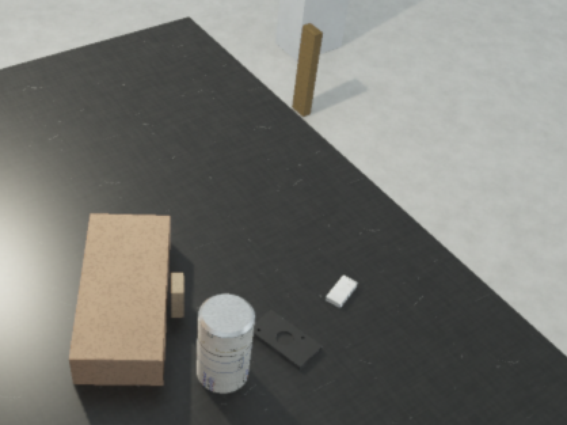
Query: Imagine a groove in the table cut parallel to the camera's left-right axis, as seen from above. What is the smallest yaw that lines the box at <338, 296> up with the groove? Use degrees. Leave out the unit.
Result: 59
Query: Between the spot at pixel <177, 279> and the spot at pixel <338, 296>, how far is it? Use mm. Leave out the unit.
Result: 229
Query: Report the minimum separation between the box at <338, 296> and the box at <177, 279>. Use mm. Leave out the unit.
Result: 199
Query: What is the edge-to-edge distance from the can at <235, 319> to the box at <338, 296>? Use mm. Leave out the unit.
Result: 160
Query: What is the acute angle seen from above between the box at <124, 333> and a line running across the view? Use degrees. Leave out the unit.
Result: 86
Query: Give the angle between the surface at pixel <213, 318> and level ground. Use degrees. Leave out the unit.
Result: 1
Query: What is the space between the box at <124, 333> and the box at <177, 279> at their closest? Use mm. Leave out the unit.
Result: 6
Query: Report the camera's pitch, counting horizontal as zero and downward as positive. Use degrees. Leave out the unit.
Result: 43
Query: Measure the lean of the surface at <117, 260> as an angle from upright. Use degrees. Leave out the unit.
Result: 90
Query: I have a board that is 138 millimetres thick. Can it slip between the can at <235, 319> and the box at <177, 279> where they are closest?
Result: No
